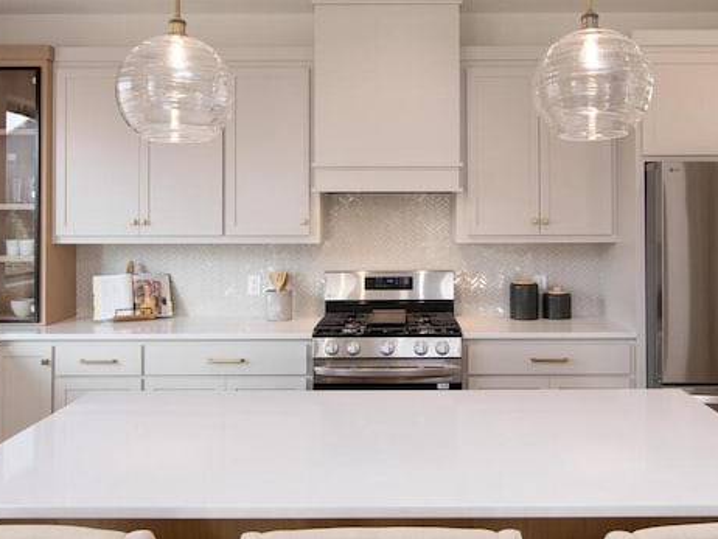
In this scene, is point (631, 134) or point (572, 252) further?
point (572, 252)

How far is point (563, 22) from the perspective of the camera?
12.2 feet

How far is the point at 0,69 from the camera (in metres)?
3.53

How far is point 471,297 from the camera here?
3.90m

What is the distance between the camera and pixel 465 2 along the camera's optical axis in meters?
3.54

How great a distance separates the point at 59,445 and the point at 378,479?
78 centimetres

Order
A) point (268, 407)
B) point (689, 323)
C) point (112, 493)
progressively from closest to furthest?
point (112, 493) → point (268, 407) → point (689, 323)

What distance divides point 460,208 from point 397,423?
191 cm

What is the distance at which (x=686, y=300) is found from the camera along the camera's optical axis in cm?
306

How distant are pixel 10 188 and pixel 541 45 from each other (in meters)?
2.82

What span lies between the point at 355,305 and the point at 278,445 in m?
2.20

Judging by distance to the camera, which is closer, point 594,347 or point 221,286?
point 594,347

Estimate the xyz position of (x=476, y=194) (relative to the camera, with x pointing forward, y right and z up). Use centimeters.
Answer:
(354, 60, 38)

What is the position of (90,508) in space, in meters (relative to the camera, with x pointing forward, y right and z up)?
(1.30, -0.49, -0.43)

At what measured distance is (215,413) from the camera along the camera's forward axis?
76.5 inches

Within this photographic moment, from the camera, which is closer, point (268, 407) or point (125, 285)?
point (268, 407)

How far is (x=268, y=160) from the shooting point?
140 inches

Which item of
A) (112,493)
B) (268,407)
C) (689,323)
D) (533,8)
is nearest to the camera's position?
(112,493)

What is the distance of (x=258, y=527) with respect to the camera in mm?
1553

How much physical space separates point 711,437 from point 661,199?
163 centimetres

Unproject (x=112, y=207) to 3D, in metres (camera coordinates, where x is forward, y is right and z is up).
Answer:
(3.58, -1.25, 0.32)

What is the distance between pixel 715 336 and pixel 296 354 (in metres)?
1.88

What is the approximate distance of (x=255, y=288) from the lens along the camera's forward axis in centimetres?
392
